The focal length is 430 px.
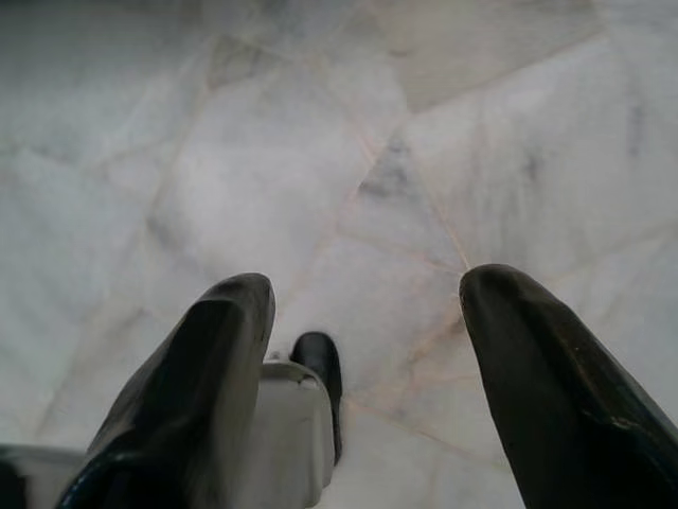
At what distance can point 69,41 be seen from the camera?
79.7 cm

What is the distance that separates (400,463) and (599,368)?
613 mm

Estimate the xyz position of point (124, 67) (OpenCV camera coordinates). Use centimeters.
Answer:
(-36.7, -31.0, 73.2)

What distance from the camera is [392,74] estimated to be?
64.3 centimetres

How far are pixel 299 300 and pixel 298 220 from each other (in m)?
0.118

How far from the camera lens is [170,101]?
685 millimetres

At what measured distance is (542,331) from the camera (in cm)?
6.9

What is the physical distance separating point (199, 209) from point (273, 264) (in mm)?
143

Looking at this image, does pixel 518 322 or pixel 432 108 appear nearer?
pixel 518 322

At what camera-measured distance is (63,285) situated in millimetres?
657

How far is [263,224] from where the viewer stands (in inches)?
25.11

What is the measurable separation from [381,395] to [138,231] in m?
0.440

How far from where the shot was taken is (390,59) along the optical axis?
64.6cm

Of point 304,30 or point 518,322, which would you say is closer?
point 518,322

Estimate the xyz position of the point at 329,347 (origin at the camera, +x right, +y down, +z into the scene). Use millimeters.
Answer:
(-12, 141, 611)

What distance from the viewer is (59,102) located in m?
0.748

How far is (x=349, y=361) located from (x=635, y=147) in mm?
510

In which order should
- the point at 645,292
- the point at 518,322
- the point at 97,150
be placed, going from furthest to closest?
the point at 97,150 > the point at 645,292 > the point at 518,322

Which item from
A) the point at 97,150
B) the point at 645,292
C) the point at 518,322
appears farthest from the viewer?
the point at 97,150

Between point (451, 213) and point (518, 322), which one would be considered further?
point (451, 213)

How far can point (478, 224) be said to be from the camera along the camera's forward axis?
2.020ft

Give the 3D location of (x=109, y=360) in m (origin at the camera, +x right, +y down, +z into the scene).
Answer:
(-0.344, 0.167, 0.641)

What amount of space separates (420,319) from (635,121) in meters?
0.420
